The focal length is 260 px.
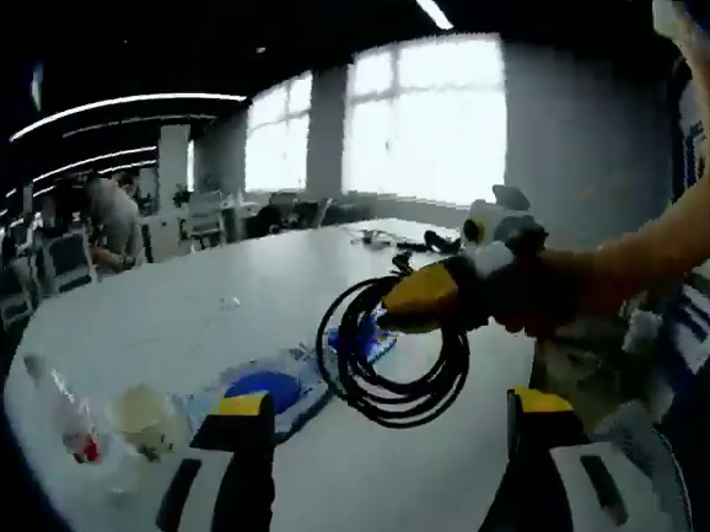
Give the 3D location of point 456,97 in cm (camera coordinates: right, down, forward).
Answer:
(86.6, -156.5, 188.4)

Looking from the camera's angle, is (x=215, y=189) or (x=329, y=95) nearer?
(x=329, y=95)

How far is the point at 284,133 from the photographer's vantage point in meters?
3.260

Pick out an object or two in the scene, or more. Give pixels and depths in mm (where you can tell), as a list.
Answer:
- table (370, 498): 169 mm
- coiled cable (388, 363)

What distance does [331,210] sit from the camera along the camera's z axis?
7.279 ft

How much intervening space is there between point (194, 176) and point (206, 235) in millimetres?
3482

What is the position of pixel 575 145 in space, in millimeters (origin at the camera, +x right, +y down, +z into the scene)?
(1639, -984, 1292)

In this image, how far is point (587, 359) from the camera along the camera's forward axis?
51.35 inches

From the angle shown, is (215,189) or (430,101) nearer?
(430,101)

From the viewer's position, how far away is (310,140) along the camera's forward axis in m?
2.972

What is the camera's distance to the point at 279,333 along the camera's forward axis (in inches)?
17.38

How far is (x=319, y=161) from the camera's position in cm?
294.6

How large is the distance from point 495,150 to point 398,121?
101.6cm

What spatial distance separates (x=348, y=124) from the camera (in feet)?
8.624

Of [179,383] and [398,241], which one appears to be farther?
[398,241]

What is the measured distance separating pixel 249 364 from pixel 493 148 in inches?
90.28

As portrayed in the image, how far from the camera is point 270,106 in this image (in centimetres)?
335.0

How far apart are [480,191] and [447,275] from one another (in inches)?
86.76
